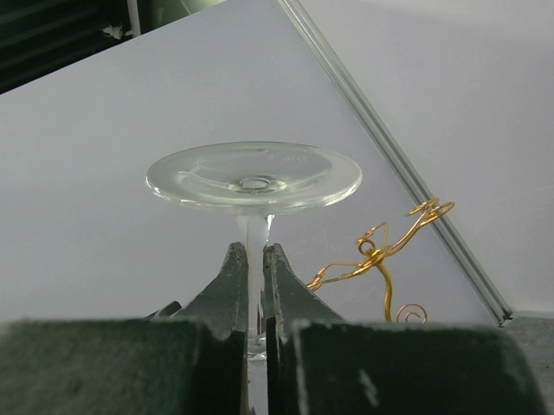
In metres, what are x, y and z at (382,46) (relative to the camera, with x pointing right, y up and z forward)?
(0.208, 0.321, 0.750)

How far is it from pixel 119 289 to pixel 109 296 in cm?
2.2

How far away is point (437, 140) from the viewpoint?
0.757 m

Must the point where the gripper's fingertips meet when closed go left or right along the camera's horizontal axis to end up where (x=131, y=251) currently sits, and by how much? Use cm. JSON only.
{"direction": "left", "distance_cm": 26.8}

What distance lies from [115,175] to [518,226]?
2.520 feet

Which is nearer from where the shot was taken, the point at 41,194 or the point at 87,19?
the point at 41,194

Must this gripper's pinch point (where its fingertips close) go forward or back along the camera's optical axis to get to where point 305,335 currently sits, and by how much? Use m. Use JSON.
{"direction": "back", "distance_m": 0.115}

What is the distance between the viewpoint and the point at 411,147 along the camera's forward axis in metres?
0.826

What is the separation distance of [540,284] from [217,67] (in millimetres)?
788

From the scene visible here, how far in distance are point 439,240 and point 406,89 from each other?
343 millimetres

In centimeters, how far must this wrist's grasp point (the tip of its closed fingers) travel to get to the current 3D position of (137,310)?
60.5

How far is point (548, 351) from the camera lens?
0.634 m

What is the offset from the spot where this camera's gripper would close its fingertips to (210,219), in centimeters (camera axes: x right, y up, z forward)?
(-12.5, -0.6, 59.4)

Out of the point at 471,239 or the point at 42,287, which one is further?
the point at 471,239

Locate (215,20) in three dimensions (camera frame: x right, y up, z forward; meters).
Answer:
(-0.140, 0.428, 0.847)

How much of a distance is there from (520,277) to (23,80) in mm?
2722

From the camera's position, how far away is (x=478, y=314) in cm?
83.9

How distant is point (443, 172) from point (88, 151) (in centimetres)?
71.9

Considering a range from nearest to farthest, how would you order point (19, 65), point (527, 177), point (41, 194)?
1. point (527, 177)
2. point (41, 194)
3. point (19, 65)

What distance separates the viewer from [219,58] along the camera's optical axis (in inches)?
32.56

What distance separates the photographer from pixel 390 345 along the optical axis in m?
0.033

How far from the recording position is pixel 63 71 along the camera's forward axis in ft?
2.436

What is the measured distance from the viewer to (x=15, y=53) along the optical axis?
207.6cm

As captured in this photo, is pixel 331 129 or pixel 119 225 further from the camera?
pixel 331 129

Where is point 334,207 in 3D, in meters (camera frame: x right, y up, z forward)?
(0.123, 0.001, 0.811)

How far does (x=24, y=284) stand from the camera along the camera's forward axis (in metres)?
0.641

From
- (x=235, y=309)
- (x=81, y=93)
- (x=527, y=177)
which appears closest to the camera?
(x=235, y=309)
